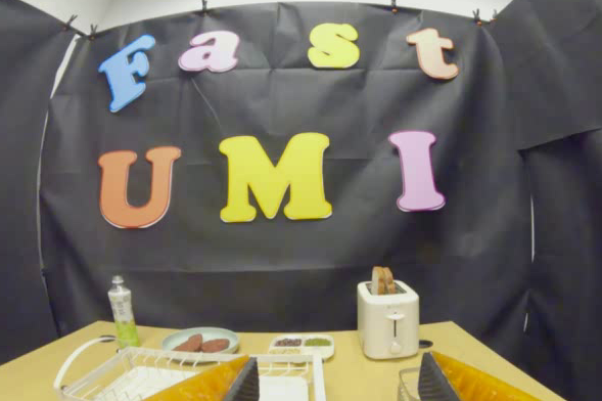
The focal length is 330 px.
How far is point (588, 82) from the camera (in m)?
0.63
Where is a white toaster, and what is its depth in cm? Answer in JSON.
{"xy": [386, 311], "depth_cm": 65.4}
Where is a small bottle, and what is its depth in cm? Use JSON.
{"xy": [123, 311], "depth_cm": 64.2}
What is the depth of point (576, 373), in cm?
69.1
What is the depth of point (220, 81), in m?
0.93
